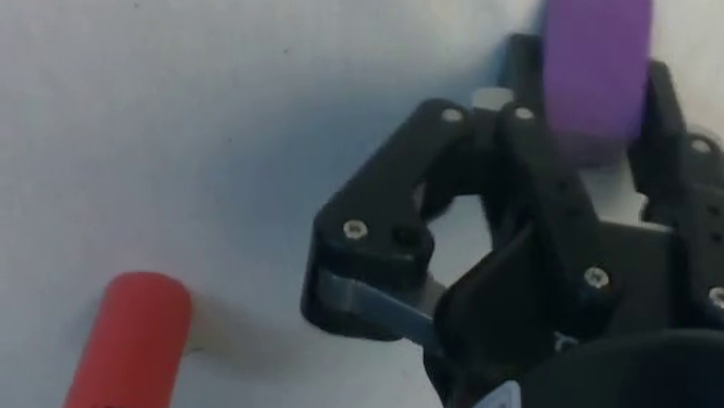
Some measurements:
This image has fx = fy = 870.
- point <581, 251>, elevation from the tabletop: 11.5 cm.
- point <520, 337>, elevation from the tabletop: 12.7 cm.
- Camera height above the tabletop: 22.4 cm.
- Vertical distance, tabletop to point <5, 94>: 0.0 cm.
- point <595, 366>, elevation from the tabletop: 14.4 cm.
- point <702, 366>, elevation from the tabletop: 14.7 cm.
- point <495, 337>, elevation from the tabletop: 12.8 cm.
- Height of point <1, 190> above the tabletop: 0.0 cm.
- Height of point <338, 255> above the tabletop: 10.8 cm.
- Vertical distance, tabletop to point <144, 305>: 1.7 cm.
